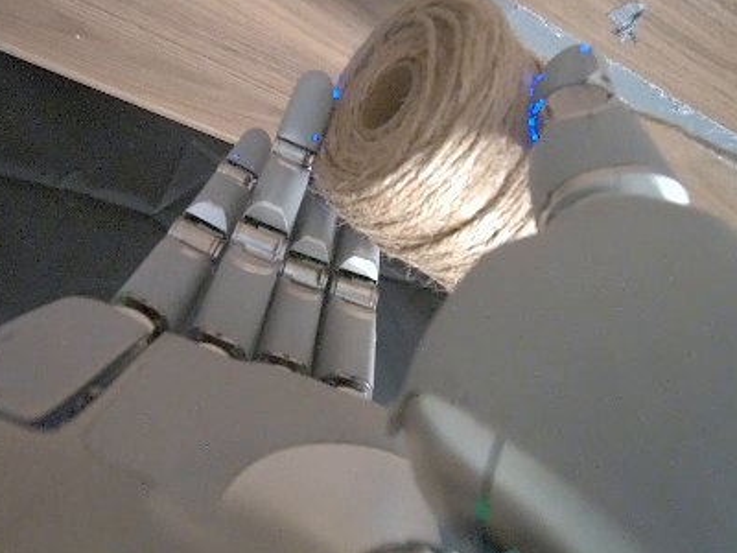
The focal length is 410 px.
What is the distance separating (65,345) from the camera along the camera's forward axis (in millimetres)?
61

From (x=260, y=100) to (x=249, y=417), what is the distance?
0.323m

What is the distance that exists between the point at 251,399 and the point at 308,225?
2.66 inches

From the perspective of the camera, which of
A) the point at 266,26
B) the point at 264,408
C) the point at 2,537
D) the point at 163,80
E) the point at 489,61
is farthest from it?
the point at 163,80

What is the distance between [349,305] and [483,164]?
51 millimetres

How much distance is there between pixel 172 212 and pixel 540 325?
0.406m

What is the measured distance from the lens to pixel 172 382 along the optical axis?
65mm

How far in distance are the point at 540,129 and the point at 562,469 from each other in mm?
71

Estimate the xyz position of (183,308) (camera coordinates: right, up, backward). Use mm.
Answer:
(-46, -7, -94)

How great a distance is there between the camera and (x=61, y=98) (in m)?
0.354

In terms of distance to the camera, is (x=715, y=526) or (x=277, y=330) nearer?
(x=715, y=526)

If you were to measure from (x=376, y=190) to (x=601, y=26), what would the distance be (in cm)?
20.5

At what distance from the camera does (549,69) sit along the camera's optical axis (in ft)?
0.345

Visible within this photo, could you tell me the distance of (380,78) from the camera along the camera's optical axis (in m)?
0.117

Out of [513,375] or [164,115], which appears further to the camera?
[164,115]

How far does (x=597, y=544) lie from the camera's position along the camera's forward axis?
44 mm

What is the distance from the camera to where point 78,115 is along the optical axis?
1.179ft

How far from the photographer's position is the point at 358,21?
9.84 inches

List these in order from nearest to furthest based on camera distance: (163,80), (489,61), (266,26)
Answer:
(489,61), (266,26), (163,80)

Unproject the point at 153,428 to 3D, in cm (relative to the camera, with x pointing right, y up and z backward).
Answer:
(-3.2, -2.1, -5.7)

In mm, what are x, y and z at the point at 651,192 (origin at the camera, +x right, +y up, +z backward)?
(46, 13, -76)

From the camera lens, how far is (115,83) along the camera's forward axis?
1.122ft

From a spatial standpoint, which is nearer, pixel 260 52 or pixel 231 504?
pixel 231 504
